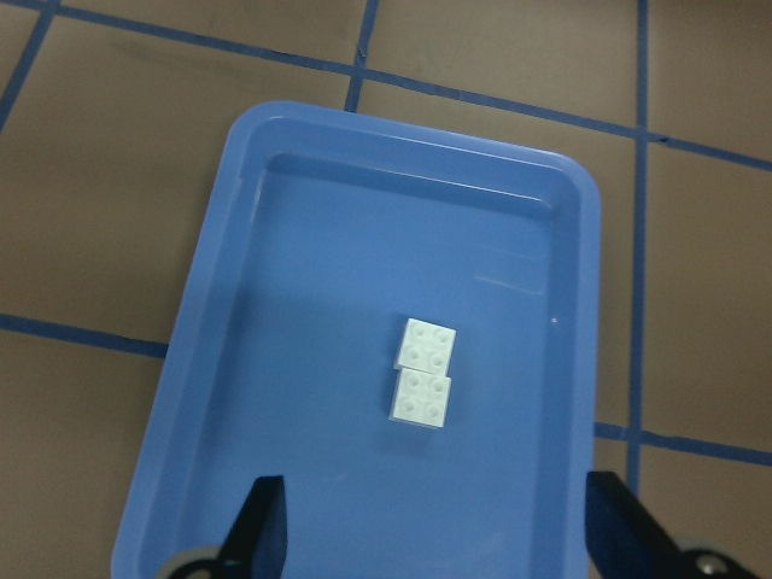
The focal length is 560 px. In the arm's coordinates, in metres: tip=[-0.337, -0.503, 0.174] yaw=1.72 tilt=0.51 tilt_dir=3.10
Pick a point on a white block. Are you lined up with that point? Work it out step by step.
White block: at (427, 343)
Spot straight below the gripper: (381, 505)
Gap right in the picture ≈ 0.029 m
Gap up in the picture ≈ 0.097 m
Picture right, in the arm's axes = (cos(yaw), sin(yaw)) = (cos(1.72), sin(1.72)) = (-0.149, 0.989)
Picture up, in the arm's axes = (-sin(yaw), cos(yaw)) = (-0.989, -0.149)
Move = gap right × picture right + gap up × picture up = 0.029 × (-0.149, 0.989) + 0.097 × (-0.989, -0.149) = (-0.100, 0.014) m
Target = tip + move = (-0.337, -0.503) + (-0.100, 0.014) = (-0.437, -0.489) m
Length of the move = √((-0.100)² + 0.014²) = 0.101 m
Lined up (within 0.02 m)? 0.101 ≥ 0.02, so no
